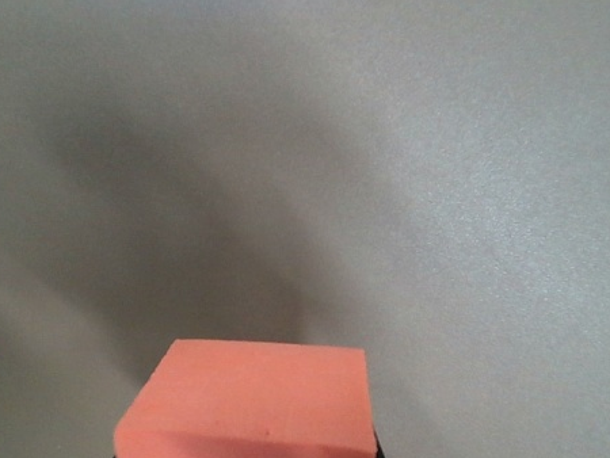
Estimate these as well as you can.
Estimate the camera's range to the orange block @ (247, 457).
4.6 in
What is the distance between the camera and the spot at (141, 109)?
8.2 in
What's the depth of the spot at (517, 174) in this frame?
8.0 in
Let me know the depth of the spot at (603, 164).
7.8 in
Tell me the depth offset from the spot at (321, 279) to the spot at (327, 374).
-2.5 in
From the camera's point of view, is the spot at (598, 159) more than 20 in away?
no
